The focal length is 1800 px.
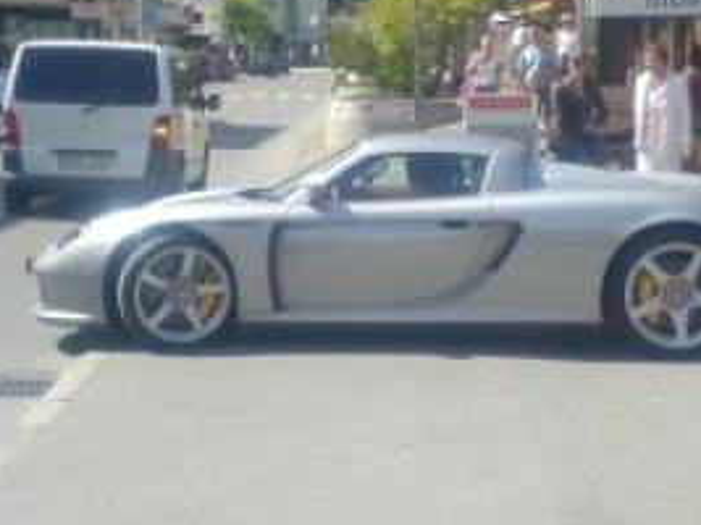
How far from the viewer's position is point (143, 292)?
401 inches

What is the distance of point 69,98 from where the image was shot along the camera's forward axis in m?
18.3

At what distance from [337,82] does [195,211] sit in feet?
115

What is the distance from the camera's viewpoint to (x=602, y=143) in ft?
65.4

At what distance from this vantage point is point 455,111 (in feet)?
88.1

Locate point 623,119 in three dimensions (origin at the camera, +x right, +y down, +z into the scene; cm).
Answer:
(388, -203, 2541)

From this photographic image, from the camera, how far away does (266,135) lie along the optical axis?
124ft

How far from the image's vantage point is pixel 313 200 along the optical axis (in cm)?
1010

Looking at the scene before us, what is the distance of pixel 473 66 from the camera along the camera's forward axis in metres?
26.0

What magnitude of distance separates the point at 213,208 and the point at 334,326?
113cm

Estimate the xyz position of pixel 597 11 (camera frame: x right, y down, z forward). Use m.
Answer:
(2.27, -2.30, 16.41)

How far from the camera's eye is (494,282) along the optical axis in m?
9.86

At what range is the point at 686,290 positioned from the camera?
32.1 ft

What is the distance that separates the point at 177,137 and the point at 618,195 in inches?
377

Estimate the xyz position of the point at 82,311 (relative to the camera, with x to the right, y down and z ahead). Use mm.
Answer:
(-1527, 276, 10289)
